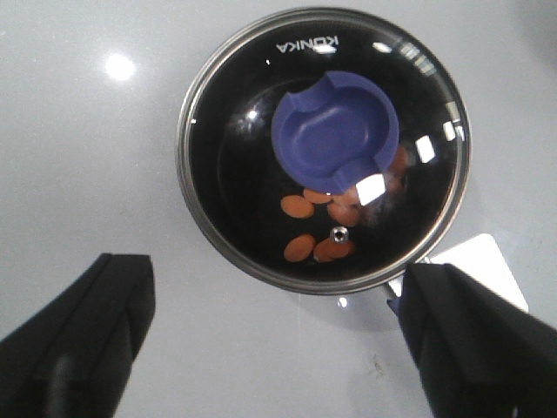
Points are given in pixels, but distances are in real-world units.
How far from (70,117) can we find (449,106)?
0.281 m

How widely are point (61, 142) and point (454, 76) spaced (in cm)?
31.7

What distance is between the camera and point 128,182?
339 millimetres

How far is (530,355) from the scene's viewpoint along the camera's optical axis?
0.073m

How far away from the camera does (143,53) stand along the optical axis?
347 millimetres

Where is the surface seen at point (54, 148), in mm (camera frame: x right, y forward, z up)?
(-177, 341, 34)

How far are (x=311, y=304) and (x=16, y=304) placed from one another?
226 millimetres

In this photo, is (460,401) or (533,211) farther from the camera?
(533,211)

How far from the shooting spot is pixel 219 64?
9.95 inches

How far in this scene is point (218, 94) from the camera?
0.863 ft

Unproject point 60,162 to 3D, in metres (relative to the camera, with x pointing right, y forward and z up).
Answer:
(-0.172, 0.340, 0.023)

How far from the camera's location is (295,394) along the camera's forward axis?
1.080 feet

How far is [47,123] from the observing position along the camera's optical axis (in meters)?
0.343

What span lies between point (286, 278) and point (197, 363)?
0.132 metres

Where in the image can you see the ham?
[299, 248]

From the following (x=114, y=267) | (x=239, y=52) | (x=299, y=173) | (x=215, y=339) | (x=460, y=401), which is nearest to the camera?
(x=460, y=401)

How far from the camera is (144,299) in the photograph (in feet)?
0.326

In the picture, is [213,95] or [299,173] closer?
[299,173]
